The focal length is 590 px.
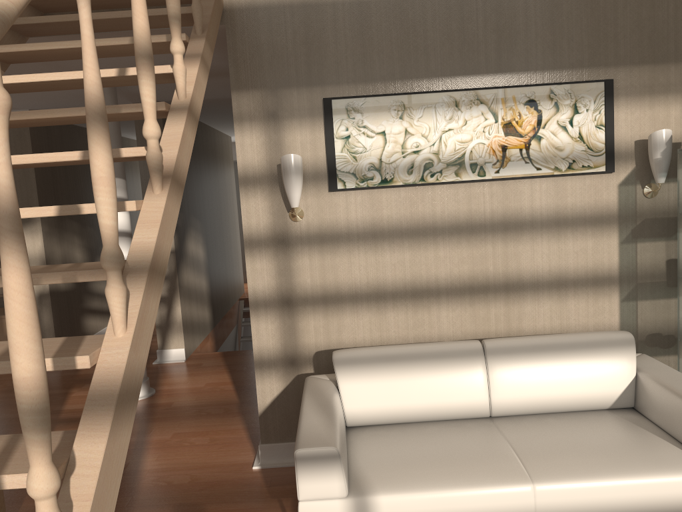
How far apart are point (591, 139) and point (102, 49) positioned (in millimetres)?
2443

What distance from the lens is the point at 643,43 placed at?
310 centimetres

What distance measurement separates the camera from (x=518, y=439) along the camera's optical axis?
254 cm

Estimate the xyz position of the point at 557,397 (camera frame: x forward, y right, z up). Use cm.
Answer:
(279, 102, -67)

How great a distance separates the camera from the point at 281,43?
10.1ft

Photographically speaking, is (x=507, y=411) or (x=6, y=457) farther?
(x=507, y=411)

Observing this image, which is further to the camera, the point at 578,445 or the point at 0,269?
the point at 578,445

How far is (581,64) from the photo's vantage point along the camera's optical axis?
3.11 meters

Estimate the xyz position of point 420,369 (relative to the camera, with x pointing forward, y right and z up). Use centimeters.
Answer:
(281, 38, -54)

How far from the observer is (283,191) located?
317 centimetres

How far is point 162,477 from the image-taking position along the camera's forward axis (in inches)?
129

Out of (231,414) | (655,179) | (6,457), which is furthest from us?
(231,414)

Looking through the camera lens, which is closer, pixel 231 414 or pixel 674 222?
pixel 674 222

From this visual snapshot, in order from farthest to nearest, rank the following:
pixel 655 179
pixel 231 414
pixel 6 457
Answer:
pixel 231 414 → pixel 655 179 → pixel 6 457

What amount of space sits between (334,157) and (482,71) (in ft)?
2.95

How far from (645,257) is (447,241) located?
109 centimetres

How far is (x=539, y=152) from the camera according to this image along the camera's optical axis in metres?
3.15

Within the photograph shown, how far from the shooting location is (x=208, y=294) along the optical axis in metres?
6.71

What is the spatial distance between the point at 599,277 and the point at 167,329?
3870 millimetres

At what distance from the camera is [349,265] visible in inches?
127

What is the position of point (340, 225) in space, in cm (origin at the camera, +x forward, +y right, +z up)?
(319, 0, 17)

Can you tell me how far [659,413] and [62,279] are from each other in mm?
2459

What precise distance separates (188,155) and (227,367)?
137 inches
